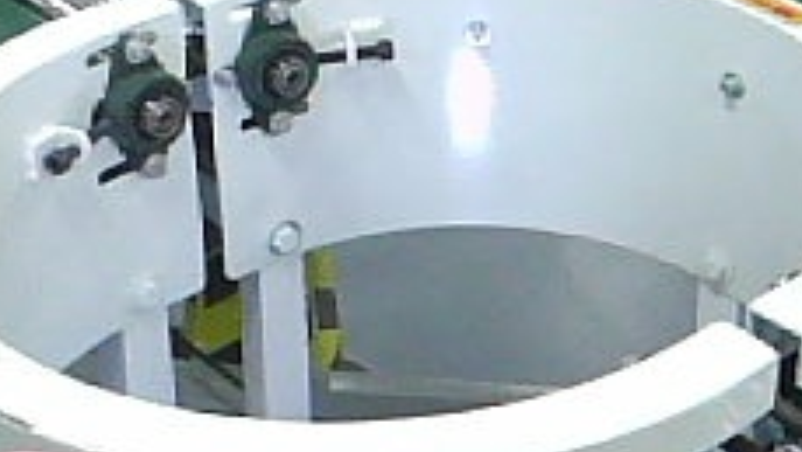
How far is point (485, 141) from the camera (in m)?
1.327
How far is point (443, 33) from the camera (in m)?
1.282
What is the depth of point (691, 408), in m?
0.792
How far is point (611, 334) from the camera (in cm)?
226.8
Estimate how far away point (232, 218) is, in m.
1.282
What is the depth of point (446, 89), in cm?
130.5
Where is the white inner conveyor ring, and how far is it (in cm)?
(390, 222), 135.0 cm
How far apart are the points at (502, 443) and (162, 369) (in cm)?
56.0
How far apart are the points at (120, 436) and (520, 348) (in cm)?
145.1
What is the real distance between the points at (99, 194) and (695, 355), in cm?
51.3
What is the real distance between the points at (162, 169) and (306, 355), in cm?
23.1
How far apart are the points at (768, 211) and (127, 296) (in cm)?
45.6
